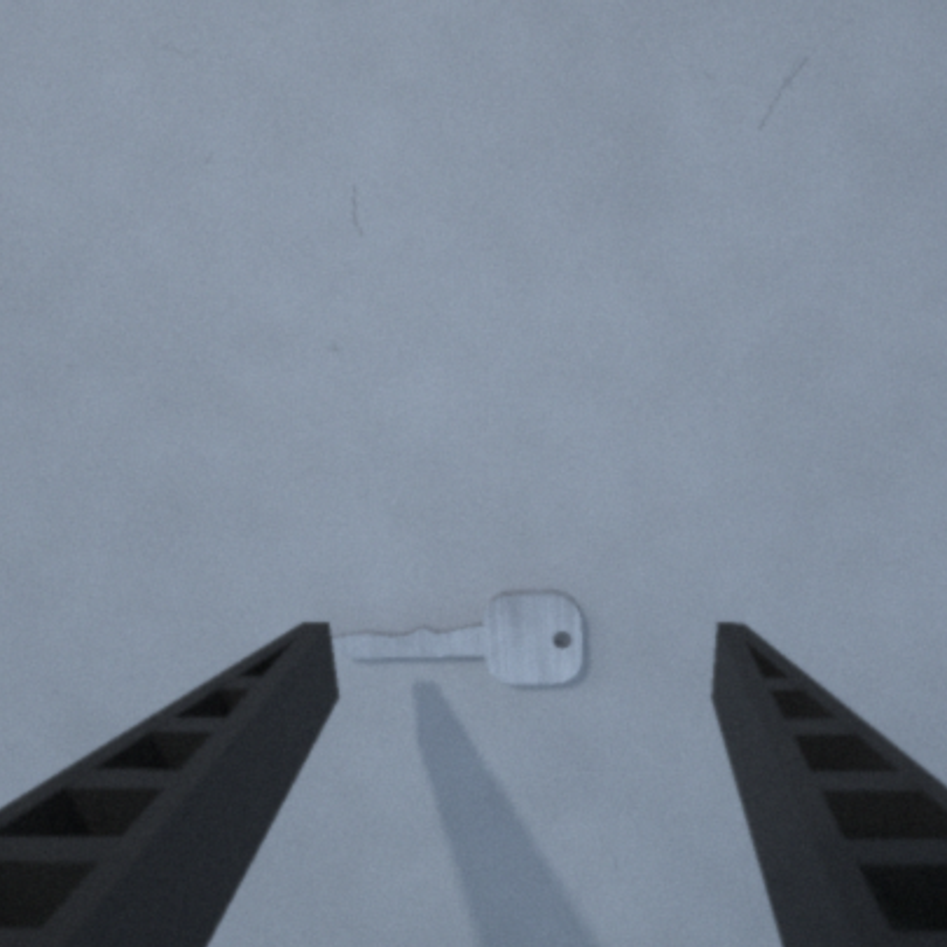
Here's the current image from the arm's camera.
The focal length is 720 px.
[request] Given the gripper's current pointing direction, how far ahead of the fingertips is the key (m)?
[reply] Roughly 0.02 m.
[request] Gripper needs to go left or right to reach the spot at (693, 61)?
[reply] Right.
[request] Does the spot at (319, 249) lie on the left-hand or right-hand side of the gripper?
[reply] Left.
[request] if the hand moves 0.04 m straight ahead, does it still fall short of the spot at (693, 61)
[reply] Nope.
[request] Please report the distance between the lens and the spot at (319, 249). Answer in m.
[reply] Roughly 0.13 m.
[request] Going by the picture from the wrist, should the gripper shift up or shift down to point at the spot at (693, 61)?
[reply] Up.
